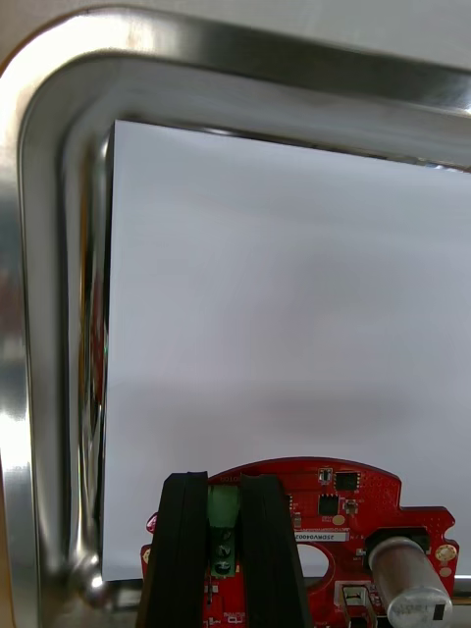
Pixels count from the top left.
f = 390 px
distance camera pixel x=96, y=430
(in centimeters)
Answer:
15.9 cm
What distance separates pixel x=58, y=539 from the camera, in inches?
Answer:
6.3 in
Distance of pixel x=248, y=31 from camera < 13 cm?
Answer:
yes
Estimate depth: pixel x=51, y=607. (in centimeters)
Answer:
16.4 cm
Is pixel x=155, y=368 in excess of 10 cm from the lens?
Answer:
yes
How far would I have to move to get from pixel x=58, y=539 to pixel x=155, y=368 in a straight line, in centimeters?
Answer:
8.5 cm
